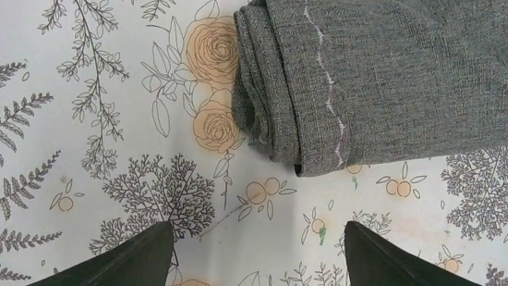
tool tip to the dark grey napkin at [368, 80] (inches): 4
